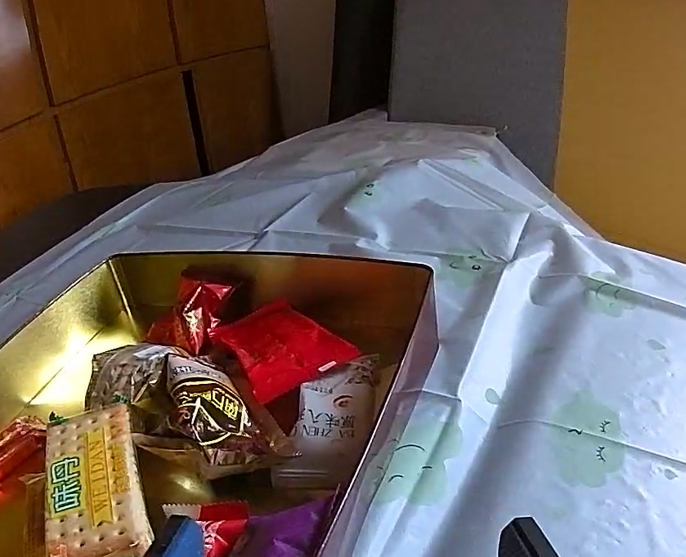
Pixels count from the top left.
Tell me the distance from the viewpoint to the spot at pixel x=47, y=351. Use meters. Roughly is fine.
Around 0.34 meters
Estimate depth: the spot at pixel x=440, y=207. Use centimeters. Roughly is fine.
Around 52 centimeters
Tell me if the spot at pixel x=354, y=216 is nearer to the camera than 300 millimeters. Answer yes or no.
No
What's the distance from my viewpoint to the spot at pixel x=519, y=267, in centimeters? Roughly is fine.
Around 39 centimeters
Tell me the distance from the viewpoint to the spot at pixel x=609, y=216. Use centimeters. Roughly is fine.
Around 88 centimeters
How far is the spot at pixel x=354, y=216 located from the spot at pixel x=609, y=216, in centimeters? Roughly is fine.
Around 64 centimeters
